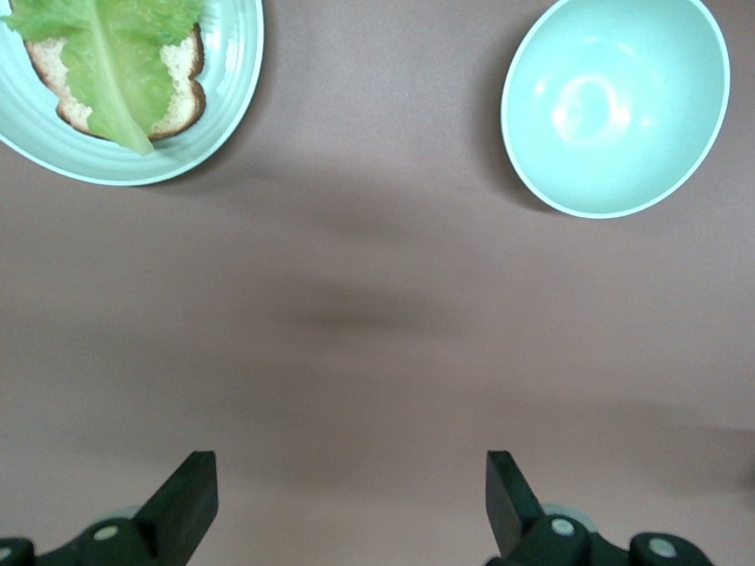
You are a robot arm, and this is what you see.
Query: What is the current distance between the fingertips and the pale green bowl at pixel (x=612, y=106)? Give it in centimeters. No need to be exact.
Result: 29 centimeters
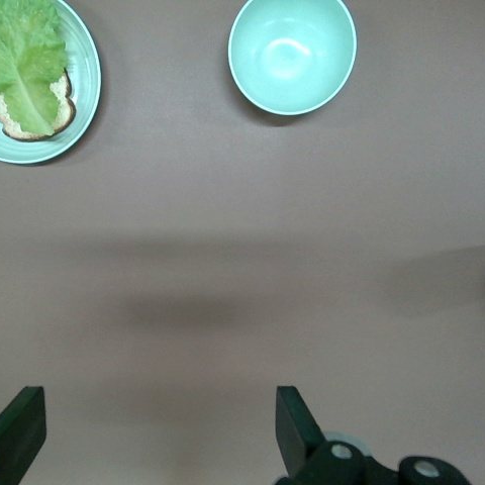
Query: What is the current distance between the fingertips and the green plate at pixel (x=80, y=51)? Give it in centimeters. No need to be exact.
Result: 43 centimeters
